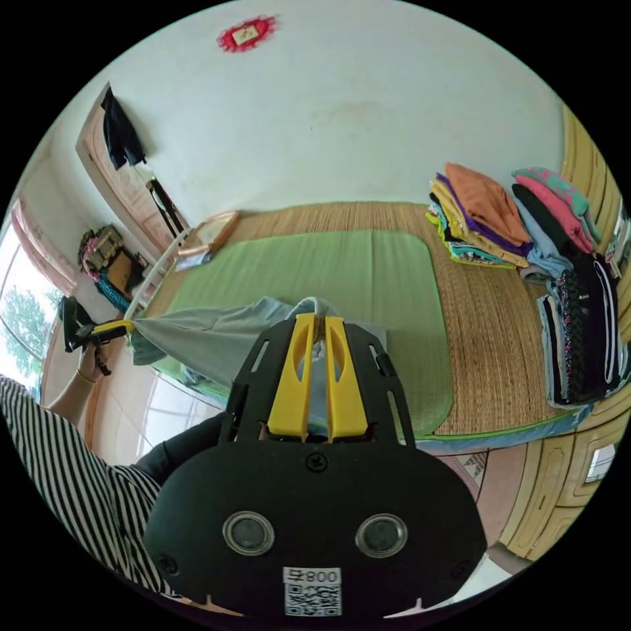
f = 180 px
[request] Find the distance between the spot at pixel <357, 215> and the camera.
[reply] 89.1 centimeters
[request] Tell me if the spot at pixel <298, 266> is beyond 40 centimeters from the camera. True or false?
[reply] True
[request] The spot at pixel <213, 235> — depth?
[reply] 102.7 centimeters
